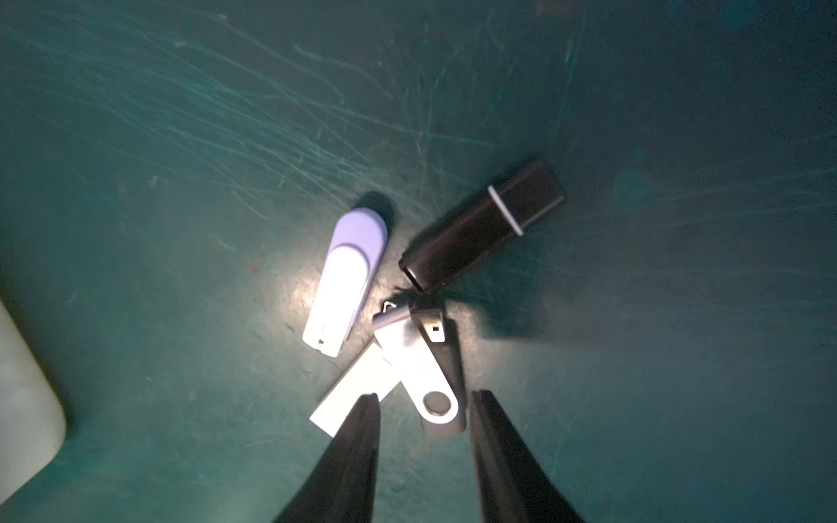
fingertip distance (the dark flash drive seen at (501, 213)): 6.7 cm
